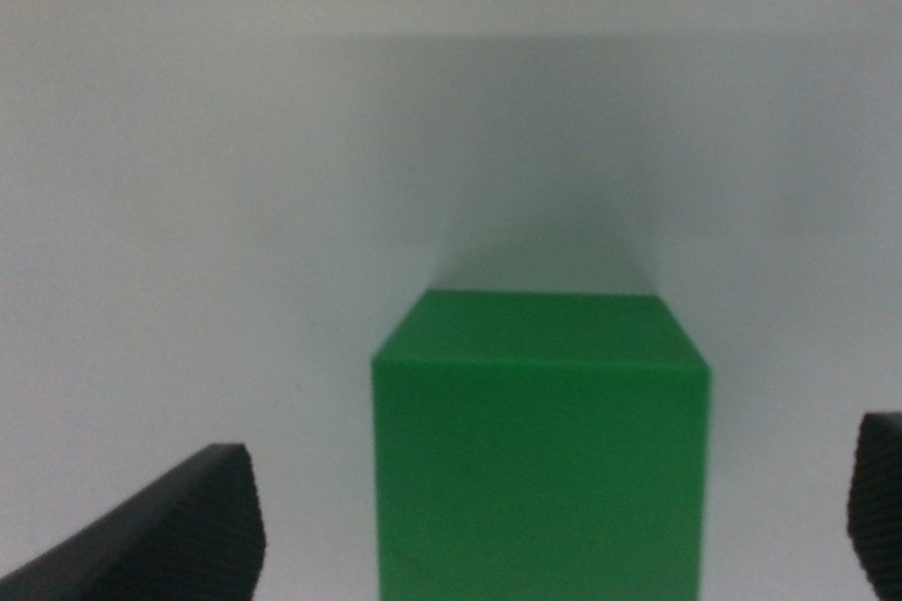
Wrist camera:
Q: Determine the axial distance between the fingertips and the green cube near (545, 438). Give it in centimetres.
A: 0.9 cm
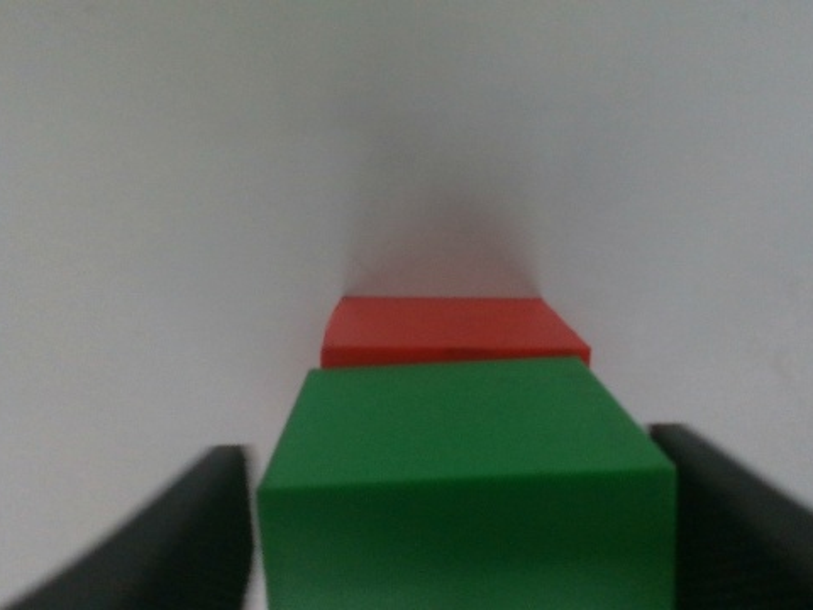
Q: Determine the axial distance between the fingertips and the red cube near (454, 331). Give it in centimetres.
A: 4.6 cm
